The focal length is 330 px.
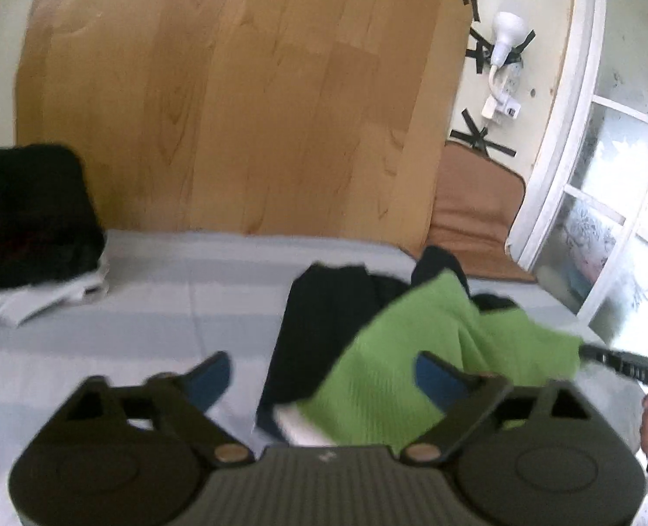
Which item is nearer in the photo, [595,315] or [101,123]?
[101,123]

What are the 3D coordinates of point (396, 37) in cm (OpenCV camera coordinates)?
(12.0, -37.8, 44.0)

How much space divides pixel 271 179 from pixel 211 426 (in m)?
0.468

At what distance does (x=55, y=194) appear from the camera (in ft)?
0.812

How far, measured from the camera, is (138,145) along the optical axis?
387 millimetres

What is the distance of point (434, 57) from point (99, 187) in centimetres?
59.6

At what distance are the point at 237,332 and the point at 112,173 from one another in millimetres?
311

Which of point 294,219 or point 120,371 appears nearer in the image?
point 120,371

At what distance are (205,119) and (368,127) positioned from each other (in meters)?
0.264

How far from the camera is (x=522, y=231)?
0.773m

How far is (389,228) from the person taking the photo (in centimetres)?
63.1

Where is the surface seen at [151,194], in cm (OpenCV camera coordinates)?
(-25.6, -10.4, 43.0)

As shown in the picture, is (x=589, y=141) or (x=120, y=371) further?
(x=589, y=141)

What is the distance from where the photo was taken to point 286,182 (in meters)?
0.509

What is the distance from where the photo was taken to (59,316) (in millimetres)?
236

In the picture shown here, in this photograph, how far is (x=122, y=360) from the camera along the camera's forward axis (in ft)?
0.744

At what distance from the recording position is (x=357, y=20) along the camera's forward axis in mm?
404

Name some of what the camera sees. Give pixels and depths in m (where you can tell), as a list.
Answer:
- striped grey sheet (145, 321): 0.275 m
- green knitted garment (406, 373)
- wood-patterned sheet (254, 112): 0.433 m
- black garment (319, 312)
